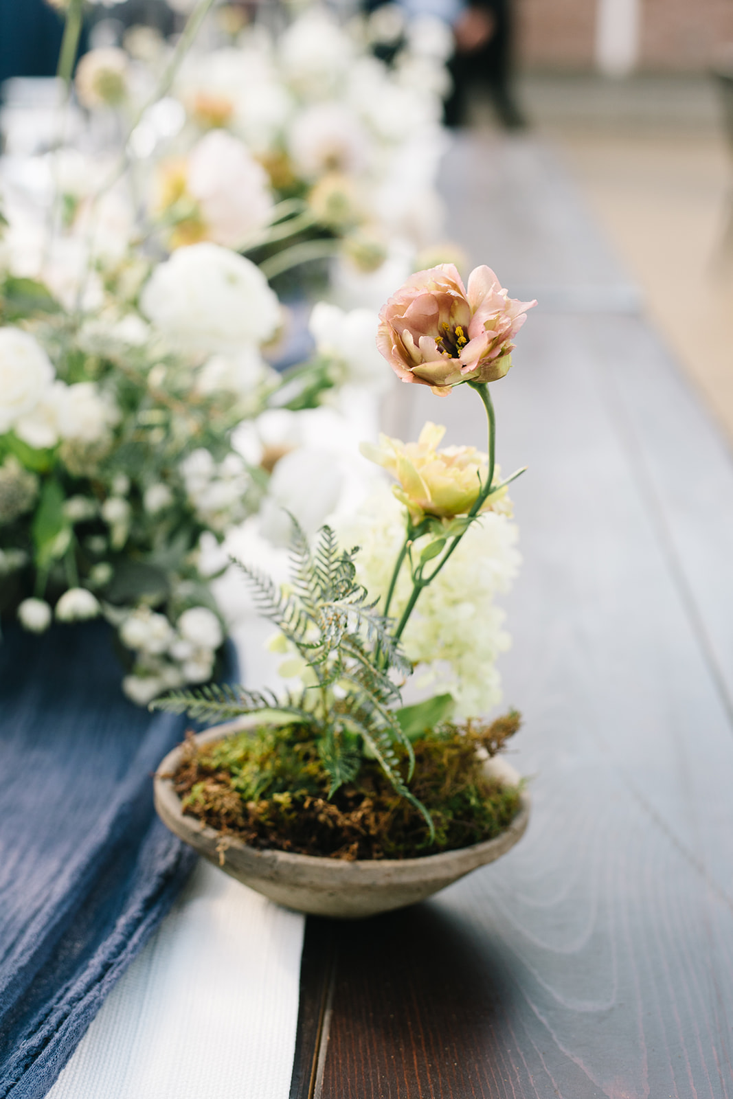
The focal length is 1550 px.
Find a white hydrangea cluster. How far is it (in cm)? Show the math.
Position in the image: (445, 606)
Opposite edges: (386, 487), (496, 705)
Size in the image = √((496 − 386)² + (705 − 487)²) = 244 px
True size ≈ 11.2 cm
Depth = focal length × true size / size in the image = 1550 × 11.2 / 244 = 71.1 cm
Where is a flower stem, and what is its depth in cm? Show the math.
Position in the image: (474, 511)
Opposite edges: (399, 639), (487, 384)
Size in the image = √((487 − 399)² + (639 − 384)²) = 270 px
True size ≈ 11.1 cm
Depth = focal length × true size / size in the image = 1550 × 11.1 / 270 = 63.7 cm
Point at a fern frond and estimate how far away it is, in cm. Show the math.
Position in the image: (229, 703)
Opposite edges: (154, 701), (312, 714)
Size in the image = √((312 − 154)² + (714 − 701)²) = 159 px
True size ≈ 7.5 cm
Depth = focal length × true size / size in the image = 1550 × 7.5 / 159 = 73.1 cm
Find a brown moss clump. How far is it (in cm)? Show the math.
Position in the image: (361, 810)
Opposite edges: (176, 790), (519, 794)
Size in the image = √((519 − 176)² + (794 − 790)²) = 343 px
True size ≈ 15.9 cm
Depth = focal length × true size / size in the image = 1550 × 15.9 / 343 = 71.9 cm
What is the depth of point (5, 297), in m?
0.964
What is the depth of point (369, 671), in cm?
68.0
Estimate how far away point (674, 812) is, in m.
0.831
